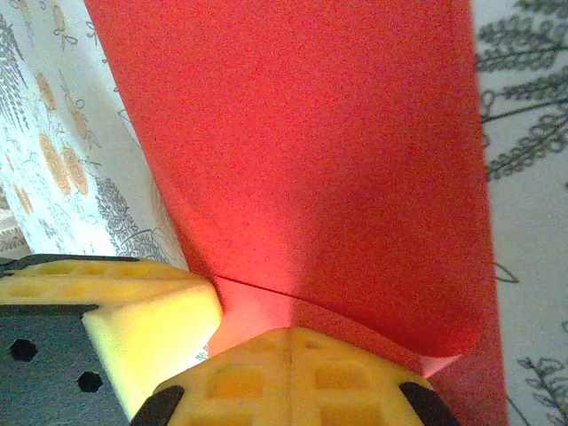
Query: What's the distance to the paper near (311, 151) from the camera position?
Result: 6 centimeters
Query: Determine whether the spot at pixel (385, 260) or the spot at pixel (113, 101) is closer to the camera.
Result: the spot at pixel (385, 260)
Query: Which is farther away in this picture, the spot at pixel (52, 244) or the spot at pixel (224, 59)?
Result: the spot at pixel (52, 244)
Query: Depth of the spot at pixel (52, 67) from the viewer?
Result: 15 centimeters
